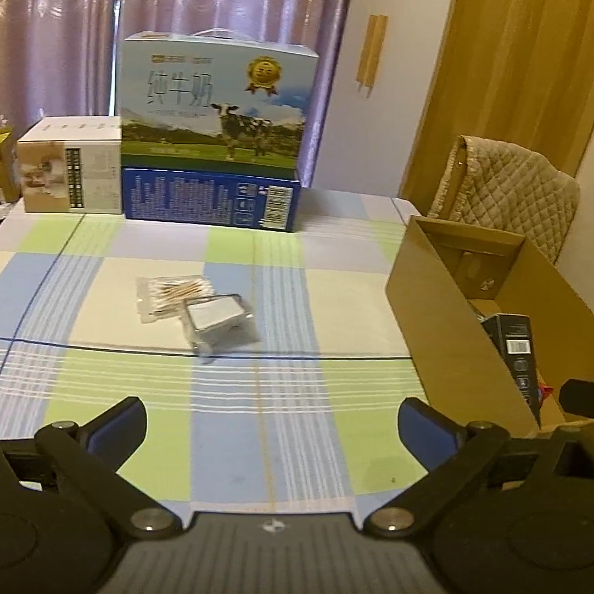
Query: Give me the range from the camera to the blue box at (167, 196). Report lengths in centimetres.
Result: 61.4cm
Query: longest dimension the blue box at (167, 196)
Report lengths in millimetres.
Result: 279mm
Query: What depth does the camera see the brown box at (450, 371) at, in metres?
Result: 0.395m
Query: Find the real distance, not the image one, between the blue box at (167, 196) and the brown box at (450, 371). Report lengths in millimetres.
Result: 477mm
